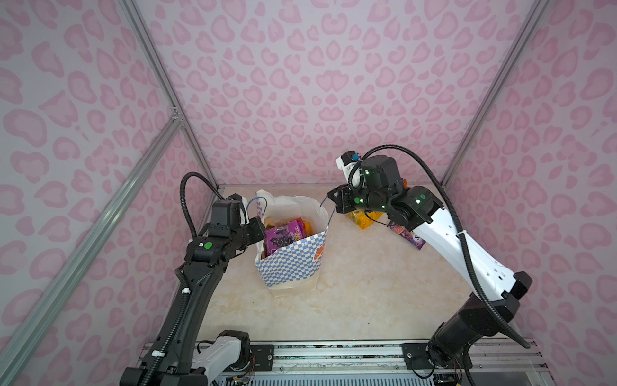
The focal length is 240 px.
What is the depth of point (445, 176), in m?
1.224
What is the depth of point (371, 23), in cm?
76.0
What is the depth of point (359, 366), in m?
0.736
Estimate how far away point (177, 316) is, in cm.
41.1
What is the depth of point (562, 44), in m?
0.673
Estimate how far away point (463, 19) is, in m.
0.755
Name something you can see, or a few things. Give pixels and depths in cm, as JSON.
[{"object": "aluminium base rail", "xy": [294, 359], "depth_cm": 76.1}, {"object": "aluminium corner frame post", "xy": [150, 47], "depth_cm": 75.7}, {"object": "diagonal aluminium frame bar", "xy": [75, 259], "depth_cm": 53.5}, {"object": "right aluminium corner post", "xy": [540, 6], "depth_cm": 70.0}]
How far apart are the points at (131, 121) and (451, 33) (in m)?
1.044
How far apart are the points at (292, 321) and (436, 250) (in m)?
0.563
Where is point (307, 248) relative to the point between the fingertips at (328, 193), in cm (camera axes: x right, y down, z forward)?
-6.2, 16.2, 3.3
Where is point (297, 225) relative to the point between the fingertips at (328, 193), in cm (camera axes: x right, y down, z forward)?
-9.9, 10.0, 11.5
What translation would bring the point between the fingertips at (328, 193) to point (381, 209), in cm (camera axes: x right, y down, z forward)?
10.8, 4.1, -15.3
